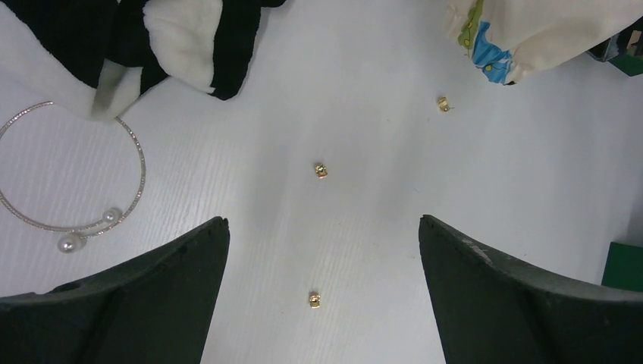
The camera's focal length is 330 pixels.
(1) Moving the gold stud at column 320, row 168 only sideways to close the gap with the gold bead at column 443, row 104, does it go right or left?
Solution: right
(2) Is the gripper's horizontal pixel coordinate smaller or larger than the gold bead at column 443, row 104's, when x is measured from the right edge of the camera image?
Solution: larger
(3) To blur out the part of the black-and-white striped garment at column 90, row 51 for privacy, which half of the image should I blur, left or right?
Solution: left
